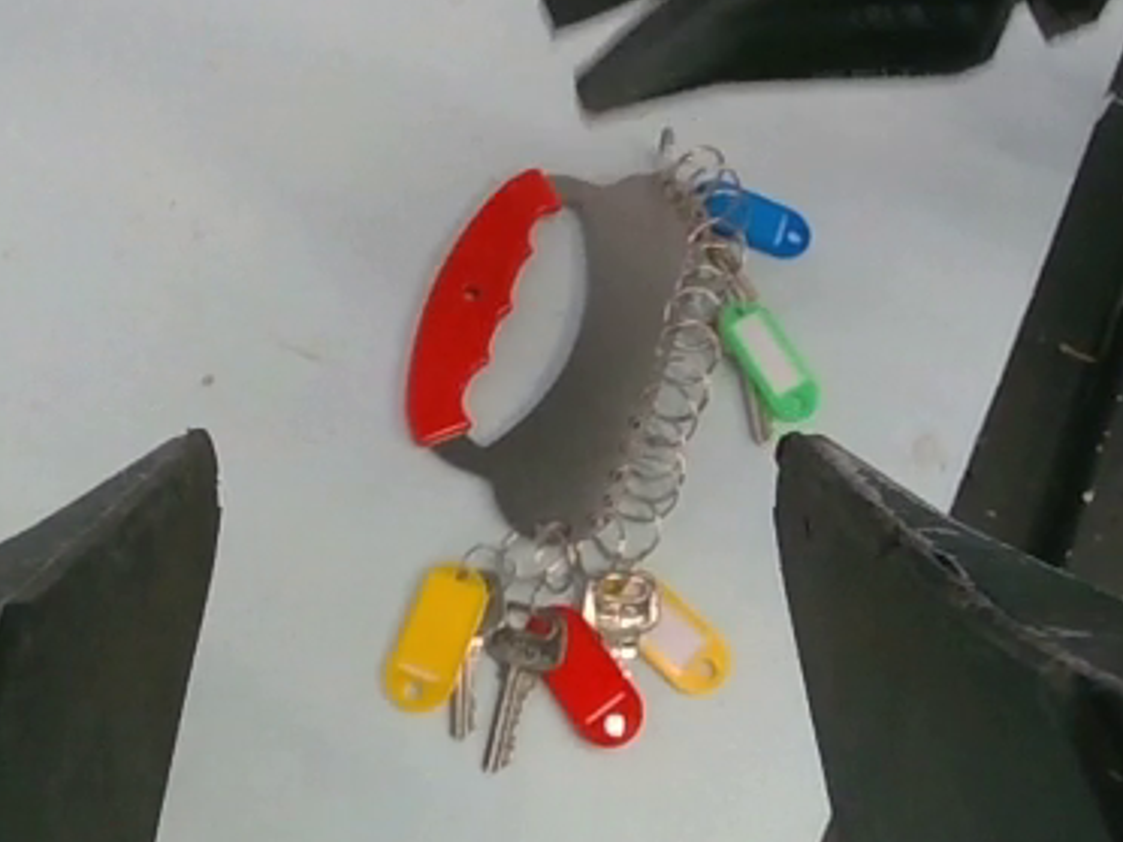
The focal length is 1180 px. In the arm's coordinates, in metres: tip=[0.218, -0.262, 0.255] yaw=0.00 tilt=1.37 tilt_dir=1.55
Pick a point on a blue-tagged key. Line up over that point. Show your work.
Blue-tagged key: pixel (747, 215)
Spot straight below the gripper: (424, 744)
Error right in the image ≈ 0.118 m
Error up in the image ≈ 0.195 m
Image right, in the arm's axes = (cos(yaw), sin(yaw)) = (cos(0.00), sin(0.00)) = (1.000, 0.000)
Image up, in the arm's axes = (-sin(yaw), cos(yaw)) = (0.000, 1.000)
Move = error right × image right + error up × image up = 0.118 × (1.000, 0.000) + 0.195 × (0.000, 1.000) = (0.118, 0.195) m
Target = tip + move = (0.218, -0.262) + (0.118, 0.195) = (0.336, -0.067) m
Length of the move = √(0.118² + 0.195²) = 0.228 m
Lined up before moving (within 0.02 m)? 0.228 ≥ 0.02, so no
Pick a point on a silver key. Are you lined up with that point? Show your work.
Silver key: pixel (526, 653)
Spot straight below the gripper: (424, 744)
Error right in the image ≈ 0.031 m
Error up in the image ≈ 0.028 m
Image right, in the arm's axes = (cos(yaw), sin(yaw)) = (cos(0.00), sin(0.00)) = (1.000, 0.000)
Image up, in the arm's axes = (-sin(yaw), cos(yaw)) = (0.000, 1.000)
Move = error right × image right + error up × image up = 0.031 × (1.000, 0.000) + 0.028 × (0.000, 1.000) = (0.031, 0.028) m
Target = tip + move = (0.218, -0.262) + (0.031, 0.028) = (0.249, -0.234) m
Length of the move = √(0.031² + 0.028²) = 0.042 m
Lined up (within 0.02 m)? 0.042 ≥ 0.02, so no
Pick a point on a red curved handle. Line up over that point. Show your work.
Red curved handle: pixel (472, 297)
Spot straight below the gripper: (424, 744)
Error right in the image ≈ 0.012 m
Error up in the image ≈ 0.155 m
Image right, in the arm's axes = (cos(yaw), sin(yaw)) = (cos(0.00), sin(0.00)) = (1.000, 0.000)
Image up, in the arm's axes = (-sin(yaw), cos(yaw)) = (0.000, 1.000)
Move = error right × image right + error up × image up = 0.012 × (1.000, 0.000) + 0.155 × (0.000, 1.000) = (0.012, 0.155) m
Target = tip + move = (0.218, -0.262) + (0.012, 0.155) = (0.230, -0.107) m
Length of the move = √(0.012² + 0.155²) = 0.155 m
Lined up before moving (within 0.02 m)? 0.155 ≥ 0.02, so no
